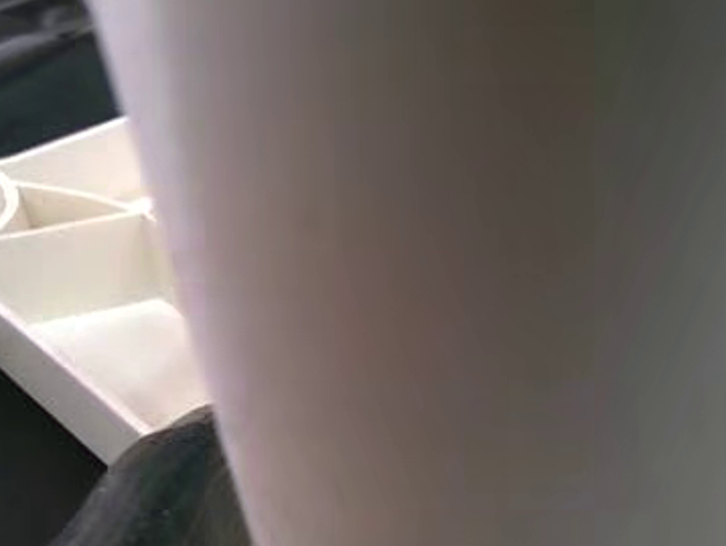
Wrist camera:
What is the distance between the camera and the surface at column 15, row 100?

around 12.8 inches

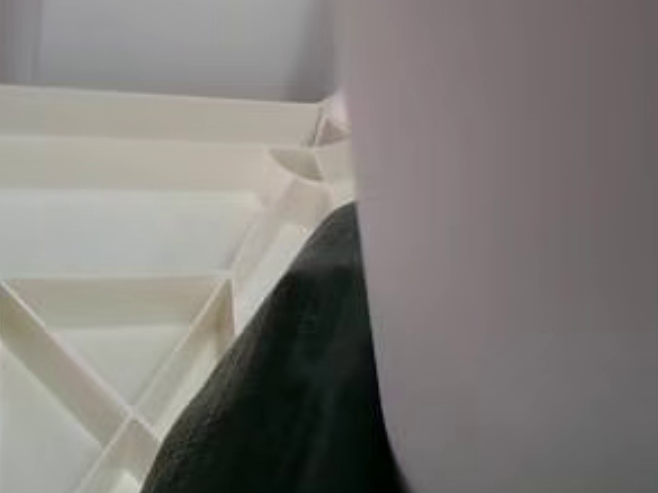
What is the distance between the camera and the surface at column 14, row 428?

around 15.5 inches

